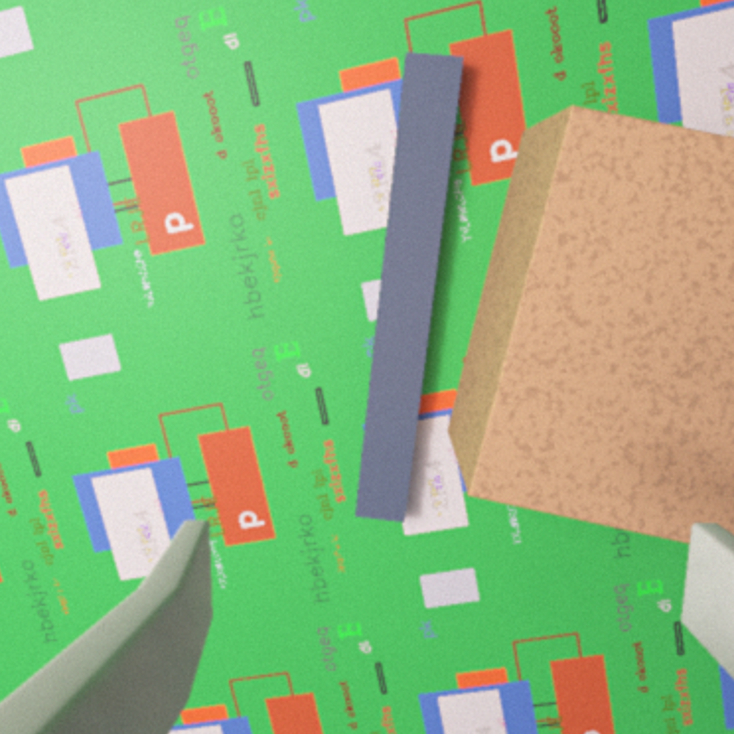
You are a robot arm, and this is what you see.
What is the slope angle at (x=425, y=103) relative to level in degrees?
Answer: Roughly 0°.
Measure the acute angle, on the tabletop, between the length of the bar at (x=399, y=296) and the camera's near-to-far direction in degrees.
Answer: Roughly 4°.
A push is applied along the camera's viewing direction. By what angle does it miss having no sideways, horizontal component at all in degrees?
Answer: Roughly 13°.
